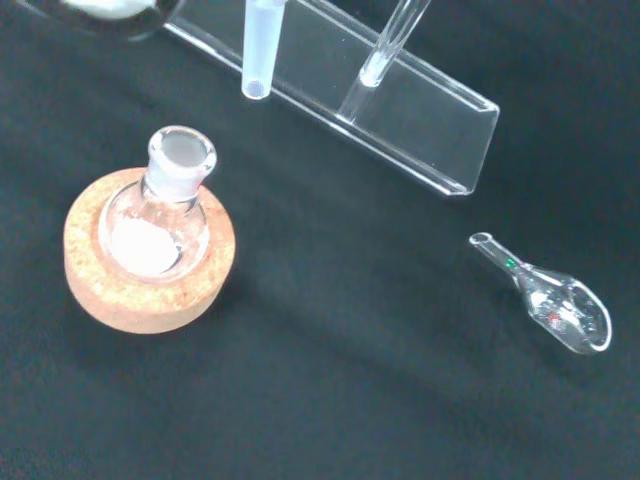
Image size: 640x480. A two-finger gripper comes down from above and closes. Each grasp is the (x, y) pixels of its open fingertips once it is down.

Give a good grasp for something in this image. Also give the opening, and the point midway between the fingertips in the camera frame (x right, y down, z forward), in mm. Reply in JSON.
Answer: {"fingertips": [[105, 171], [225, 167]], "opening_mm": 53, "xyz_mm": [-70, -32, 276]}

